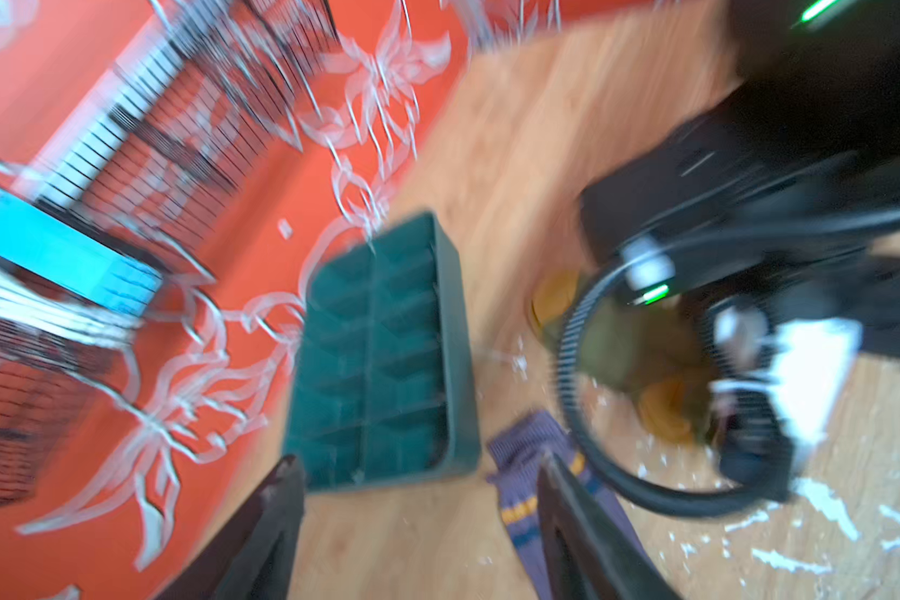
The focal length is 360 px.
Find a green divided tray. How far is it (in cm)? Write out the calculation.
Position in the image: (383, 425)
Edge pixels: (359, 246), (386, 484)
Size in the image = √((386 − 359)² + (484 − 246)²) = 240 px
Actual size ≈ 29.8 cm
Distance = focal length × actual size / size in the image = 360 × 29.8 / 240 = 44.7 cm
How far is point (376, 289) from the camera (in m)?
0.499
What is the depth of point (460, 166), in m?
0.635
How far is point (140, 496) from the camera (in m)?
0.531
